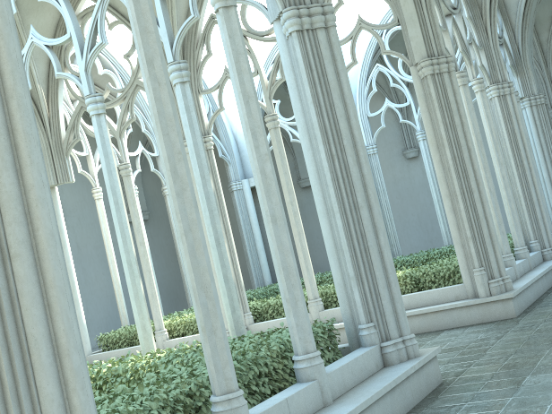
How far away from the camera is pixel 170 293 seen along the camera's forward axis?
26181 millimetres

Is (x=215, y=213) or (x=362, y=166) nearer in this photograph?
(x=362, y=166)

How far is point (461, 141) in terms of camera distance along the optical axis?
39.8 feet

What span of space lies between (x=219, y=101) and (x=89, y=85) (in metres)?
4.83

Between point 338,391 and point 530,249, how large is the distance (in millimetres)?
10367

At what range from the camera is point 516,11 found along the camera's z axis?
753 inches

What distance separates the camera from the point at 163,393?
5.49 m

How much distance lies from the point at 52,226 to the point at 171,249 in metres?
22.9

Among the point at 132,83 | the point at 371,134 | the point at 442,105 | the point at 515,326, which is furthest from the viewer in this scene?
the point at 371,134

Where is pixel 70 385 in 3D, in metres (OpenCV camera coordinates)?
(-1.01, 0.88, 3.92)

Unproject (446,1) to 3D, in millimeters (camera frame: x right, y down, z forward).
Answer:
(3159, -3806, 14665)

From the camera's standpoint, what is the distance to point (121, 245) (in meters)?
9.52

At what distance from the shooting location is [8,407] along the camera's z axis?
3.82 meters

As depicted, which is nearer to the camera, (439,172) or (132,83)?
(439,172)

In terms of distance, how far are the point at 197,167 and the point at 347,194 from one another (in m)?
1.91

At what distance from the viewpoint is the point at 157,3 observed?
9.06 meters

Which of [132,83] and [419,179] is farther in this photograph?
[419,179]

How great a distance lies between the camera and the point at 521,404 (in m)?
6.59

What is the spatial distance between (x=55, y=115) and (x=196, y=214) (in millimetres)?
11336

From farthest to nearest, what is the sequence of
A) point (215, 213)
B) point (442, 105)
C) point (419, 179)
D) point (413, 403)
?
1. point (419, 179)
2. point (442, 105)
3. point (215, 213)
4. point (413, 403)

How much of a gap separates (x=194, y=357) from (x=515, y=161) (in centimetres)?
1028

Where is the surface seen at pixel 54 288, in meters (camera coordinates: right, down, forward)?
(-1.10, 0.41, 3.95)

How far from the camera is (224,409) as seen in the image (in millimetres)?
5412
